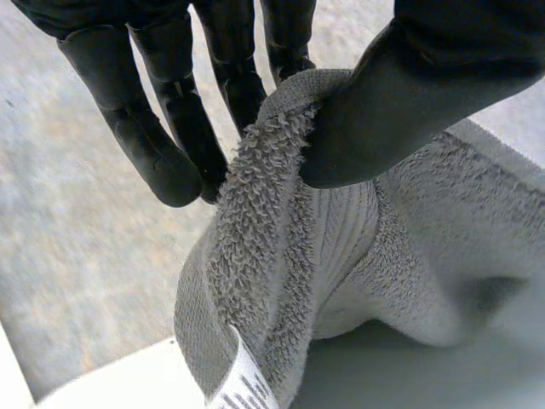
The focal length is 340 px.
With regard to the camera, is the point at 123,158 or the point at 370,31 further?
the point at 370,31

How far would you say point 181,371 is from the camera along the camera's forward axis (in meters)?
0.47

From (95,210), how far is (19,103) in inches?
8.26

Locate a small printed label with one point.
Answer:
(243, 391)

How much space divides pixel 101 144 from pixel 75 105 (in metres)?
0.08

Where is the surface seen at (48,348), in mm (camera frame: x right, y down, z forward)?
(-375, 236, 551)

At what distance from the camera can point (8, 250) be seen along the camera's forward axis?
0.54 metres

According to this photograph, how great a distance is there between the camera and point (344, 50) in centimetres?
70.4

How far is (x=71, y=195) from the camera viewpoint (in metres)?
0.56

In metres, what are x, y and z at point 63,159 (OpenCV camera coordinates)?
(-0.353, -0.080, 0.558)

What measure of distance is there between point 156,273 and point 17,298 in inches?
8.54

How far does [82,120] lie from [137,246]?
0.772 feet

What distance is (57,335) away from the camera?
0.56 m

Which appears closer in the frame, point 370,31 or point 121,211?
point 121,211

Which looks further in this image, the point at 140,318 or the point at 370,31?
the point at 370,31

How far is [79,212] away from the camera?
565 mm

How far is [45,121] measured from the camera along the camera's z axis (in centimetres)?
55.1

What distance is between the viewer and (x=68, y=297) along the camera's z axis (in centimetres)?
56.0
